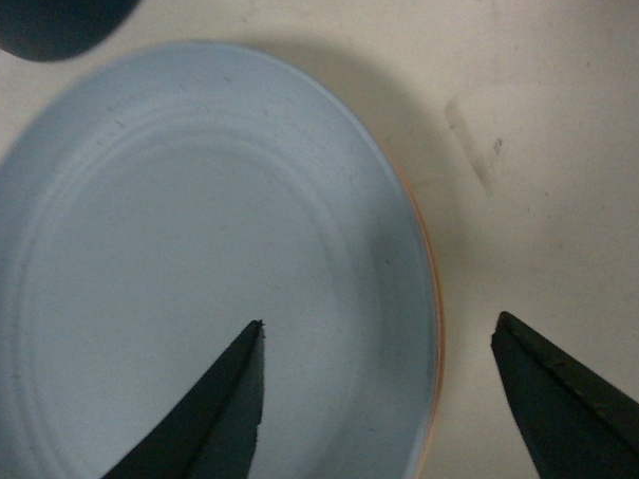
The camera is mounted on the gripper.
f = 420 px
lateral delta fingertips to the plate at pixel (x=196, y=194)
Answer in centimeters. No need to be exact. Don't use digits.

Left: seven centimetres

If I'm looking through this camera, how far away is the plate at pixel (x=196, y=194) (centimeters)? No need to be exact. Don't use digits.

Nineteen centimetres

